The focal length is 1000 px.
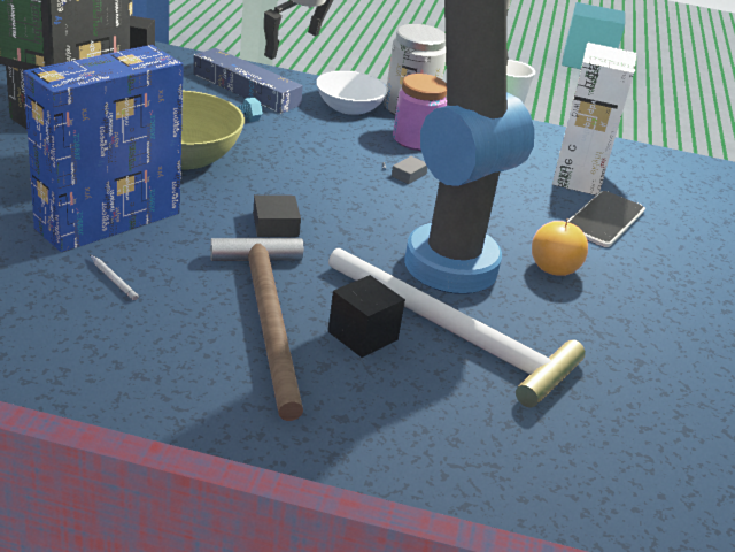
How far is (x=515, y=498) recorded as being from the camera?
0.94 metres

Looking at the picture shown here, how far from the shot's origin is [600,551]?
0.90m

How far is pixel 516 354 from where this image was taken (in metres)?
1.10

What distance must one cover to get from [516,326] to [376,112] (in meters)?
0.57

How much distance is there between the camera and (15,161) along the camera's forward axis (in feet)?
4.43

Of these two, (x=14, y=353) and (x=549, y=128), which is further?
(x=549, y=128)

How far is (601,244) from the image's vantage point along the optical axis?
135.4 cm

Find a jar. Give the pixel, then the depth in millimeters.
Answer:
[417,106], 1483 millimeters

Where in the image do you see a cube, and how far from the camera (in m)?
(365, 315), 1.063 m

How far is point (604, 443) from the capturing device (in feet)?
3.37

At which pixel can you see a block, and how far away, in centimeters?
(409, 169), 143.2 centimeters

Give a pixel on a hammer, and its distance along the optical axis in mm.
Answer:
(476, 332), 1121 mm

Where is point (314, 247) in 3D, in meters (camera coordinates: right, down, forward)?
(-0.067, -0.035, 1.264)

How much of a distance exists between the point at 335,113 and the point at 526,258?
0.46 meters

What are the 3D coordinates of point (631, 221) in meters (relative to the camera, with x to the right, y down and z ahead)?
(0.370, -0.077, 1.409)

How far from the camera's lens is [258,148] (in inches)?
57.77

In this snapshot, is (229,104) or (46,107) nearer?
(46,107)

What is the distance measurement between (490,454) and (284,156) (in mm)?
631

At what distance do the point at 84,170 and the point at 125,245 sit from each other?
110mm

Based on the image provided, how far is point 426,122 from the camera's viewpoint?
1.15 m

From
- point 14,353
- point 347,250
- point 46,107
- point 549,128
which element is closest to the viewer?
point 14,353
